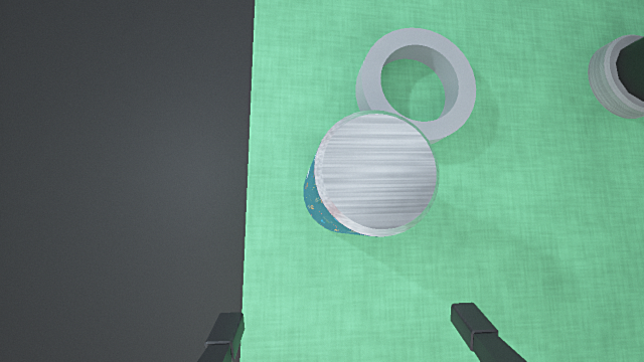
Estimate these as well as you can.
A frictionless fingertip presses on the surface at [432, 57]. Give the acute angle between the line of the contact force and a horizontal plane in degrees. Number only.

0

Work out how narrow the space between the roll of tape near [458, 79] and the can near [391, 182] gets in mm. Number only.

30

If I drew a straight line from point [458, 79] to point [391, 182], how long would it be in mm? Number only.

174

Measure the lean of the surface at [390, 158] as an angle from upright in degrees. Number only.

90

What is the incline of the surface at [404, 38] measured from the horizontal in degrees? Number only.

0

